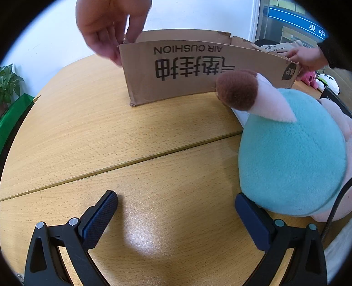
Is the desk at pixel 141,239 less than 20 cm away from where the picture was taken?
yes
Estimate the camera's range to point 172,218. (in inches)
3.8 in
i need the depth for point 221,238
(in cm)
8.8 cm
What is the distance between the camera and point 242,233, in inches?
3.5 in
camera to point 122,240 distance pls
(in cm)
8.6 cm
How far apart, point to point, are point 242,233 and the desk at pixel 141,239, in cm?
8.4 cm
